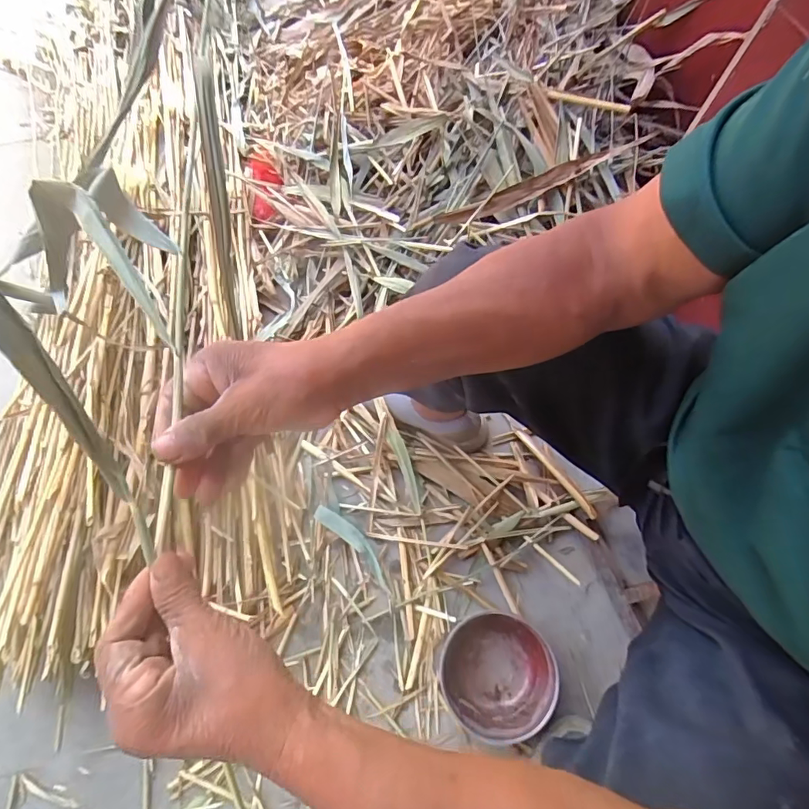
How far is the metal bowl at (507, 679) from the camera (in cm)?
70.8
